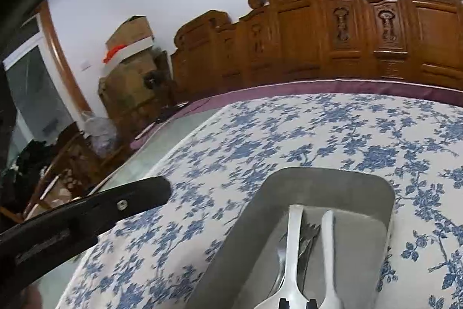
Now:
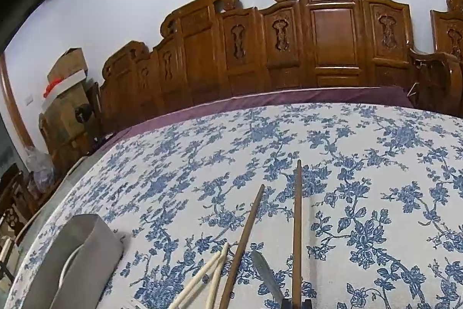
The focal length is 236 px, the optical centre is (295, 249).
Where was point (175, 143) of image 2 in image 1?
[351, 115]
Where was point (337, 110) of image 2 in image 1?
out of view
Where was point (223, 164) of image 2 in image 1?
[449, 155]
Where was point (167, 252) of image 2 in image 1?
[458, 236]
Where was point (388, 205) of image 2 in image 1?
out of view
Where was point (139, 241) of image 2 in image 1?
[407, 218]
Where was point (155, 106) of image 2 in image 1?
[241, 79]
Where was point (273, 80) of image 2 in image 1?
[379, 69]
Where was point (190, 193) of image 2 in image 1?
[437, 176]
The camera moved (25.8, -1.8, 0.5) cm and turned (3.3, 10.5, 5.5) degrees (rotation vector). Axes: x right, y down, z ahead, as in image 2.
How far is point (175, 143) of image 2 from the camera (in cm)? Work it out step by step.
Match in image 1: (351, 115)
Lens distortion: too large to triangulate
Depth by eye ≈ 40.8 cm
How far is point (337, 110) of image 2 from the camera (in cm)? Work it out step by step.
Match in image 1: out of view, so can't triangulate
Depth by eye ≈ 38.5 cm
